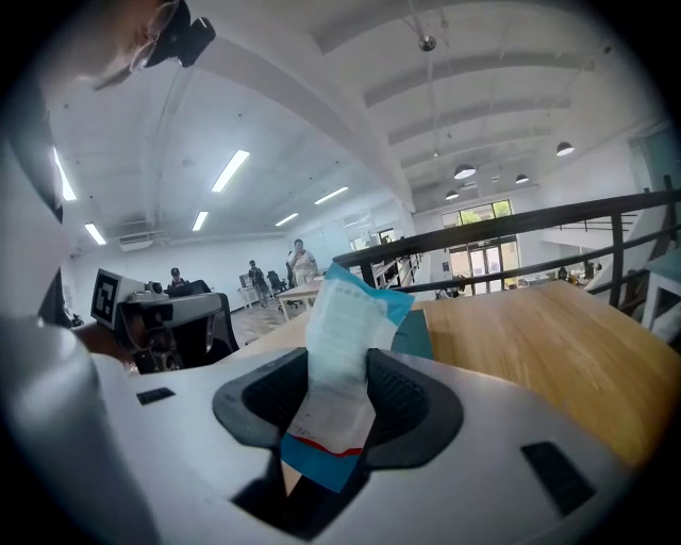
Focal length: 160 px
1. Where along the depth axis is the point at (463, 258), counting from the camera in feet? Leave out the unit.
22.8
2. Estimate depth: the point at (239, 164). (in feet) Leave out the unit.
6.7
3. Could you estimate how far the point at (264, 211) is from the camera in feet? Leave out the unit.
19.8
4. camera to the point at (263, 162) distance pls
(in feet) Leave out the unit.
10.9
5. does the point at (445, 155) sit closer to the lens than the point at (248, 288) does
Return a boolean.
True
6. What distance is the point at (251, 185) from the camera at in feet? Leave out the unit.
13.5
